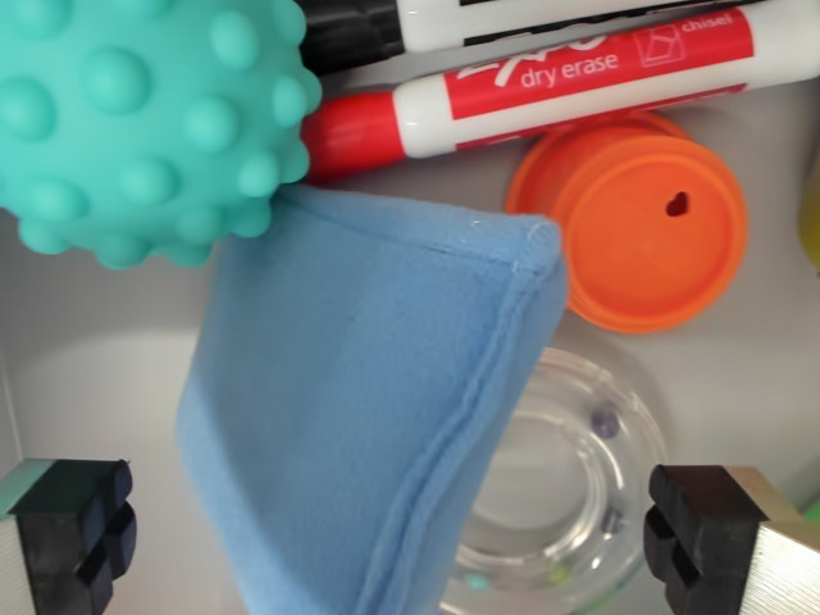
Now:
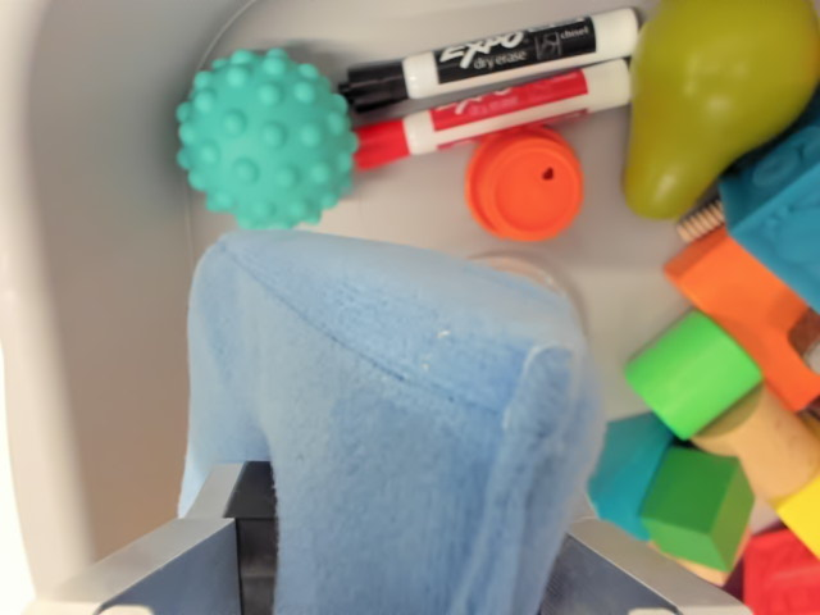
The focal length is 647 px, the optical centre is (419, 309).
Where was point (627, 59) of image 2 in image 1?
out of view
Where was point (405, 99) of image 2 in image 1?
[399, 53]
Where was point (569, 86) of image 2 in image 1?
[718, 40]
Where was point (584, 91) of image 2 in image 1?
[748, 51]
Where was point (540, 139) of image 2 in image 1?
[659, 136]
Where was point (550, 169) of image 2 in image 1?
[682, 195]
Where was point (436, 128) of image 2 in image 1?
[456, 111]
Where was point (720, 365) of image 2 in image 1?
out of view
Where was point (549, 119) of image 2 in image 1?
[670, 101]
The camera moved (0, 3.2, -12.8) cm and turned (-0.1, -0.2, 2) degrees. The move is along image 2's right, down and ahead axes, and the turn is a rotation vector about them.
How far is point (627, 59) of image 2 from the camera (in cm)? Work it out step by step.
Match in image 1: out of view, so can't triangulate
Estimated depth ~ 26.8 cm
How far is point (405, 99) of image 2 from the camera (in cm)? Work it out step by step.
Match in image 1: (399, 53)
Lens distortion: small
Without the rotation = (399, 53) rotated by (0.1, 0.2, -2) degrees = (392, 53)
Parallax in y = 53 - 99 = -46 px
Pixels from centre = 53 - 309 = -256 px
Depth = (focal length * move down - pixels from centre * move ahead) / parallax = (647 * 3.2 - (-256) * (-12.8)) / (-46) = (2070.4 - 3276.8) / (-46) = -1206.4 / (-46) = 26.2 cm
